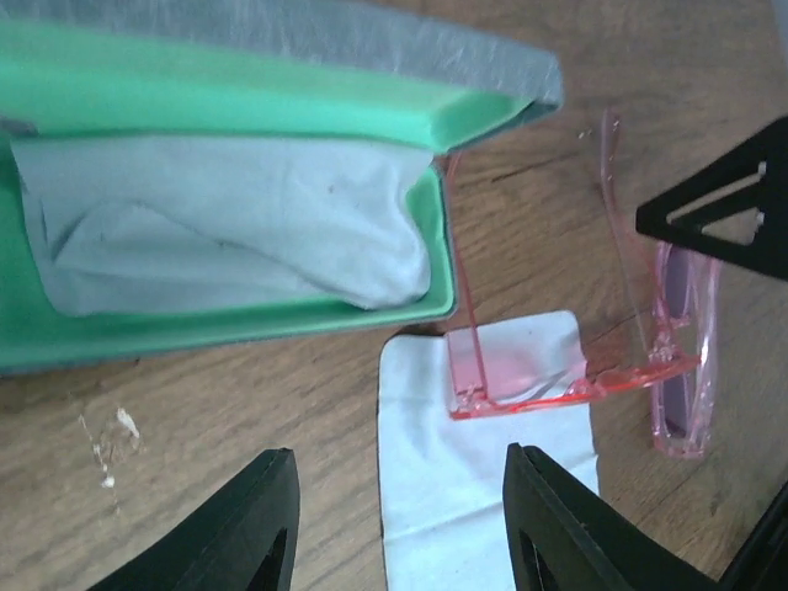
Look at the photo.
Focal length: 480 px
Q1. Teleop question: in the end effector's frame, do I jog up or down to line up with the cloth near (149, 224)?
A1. Up.

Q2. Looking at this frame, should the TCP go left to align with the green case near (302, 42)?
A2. Yes.

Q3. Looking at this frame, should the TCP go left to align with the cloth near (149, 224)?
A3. Yes.

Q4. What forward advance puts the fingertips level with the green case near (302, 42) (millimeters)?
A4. Approximately 43 millimeters.

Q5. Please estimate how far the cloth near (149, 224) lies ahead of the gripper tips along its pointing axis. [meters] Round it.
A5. Approximately 0.08 meters.

